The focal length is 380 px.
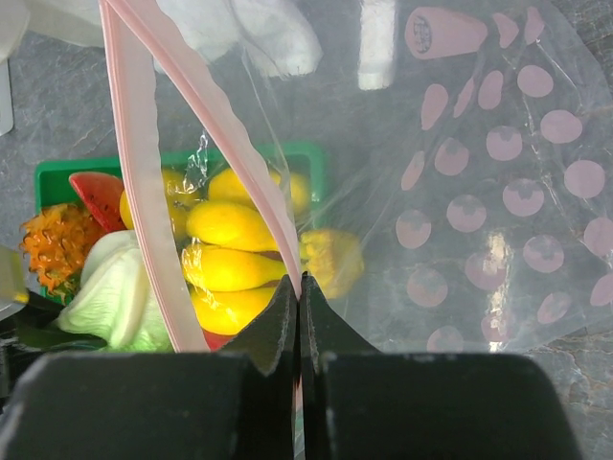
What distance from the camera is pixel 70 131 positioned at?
0.507 metres

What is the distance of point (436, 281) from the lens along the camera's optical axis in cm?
33.1

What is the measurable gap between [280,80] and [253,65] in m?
0.032

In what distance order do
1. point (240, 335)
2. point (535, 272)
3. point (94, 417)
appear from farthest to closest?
point (535, 272) > point (240, 335) > point (94, 417)

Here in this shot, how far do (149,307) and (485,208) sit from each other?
289 millimetres

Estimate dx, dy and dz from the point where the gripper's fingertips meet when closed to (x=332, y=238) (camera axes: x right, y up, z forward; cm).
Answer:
(2.4, 1.5, 13.9)

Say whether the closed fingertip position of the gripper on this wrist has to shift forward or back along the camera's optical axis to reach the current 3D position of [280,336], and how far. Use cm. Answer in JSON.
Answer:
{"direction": "back", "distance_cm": 6.3}

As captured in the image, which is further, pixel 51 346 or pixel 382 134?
pixel 382 134

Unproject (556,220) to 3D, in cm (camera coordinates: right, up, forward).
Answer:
(19.9, 0.8, 29.3)

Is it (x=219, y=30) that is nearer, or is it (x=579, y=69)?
(x=579, y=69)

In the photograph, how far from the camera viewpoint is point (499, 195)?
0.308m

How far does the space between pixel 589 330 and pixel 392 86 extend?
10.08 inches

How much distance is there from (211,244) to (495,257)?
0.775 ft

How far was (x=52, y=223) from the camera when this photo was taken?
38.8 cm

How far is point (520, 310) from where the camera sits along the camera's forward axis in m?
0.306

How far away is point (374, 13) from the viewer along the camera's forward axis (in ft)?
1.088

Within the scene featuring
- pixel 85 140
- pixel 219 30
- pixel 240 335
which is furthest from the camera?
pixel 85 140

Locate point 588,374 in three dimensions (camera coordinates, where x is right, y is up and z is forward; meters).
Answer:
(0.223, -0.113, 0.291)

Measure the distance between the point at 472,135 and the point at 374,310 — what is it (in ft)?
0.582

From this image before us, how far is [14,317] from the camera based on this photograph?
252 millimetres

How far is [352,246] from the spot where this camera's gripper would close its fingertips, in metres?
0.153

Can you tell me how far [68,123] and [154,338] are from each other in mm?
367

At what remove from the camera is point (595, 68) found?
277 millimetres

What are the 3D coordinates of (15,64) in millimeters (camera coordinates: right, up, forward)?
(-425, 244, 545)

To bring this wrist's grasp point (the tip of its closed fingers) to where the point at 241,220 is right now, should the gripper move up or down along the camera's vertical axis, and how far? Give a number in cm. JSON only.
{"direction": "up", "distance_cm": 2.8}

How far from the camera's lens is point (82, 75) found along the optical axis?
49.1cm

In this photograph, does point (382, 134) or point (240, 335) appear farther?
point (382, 134)
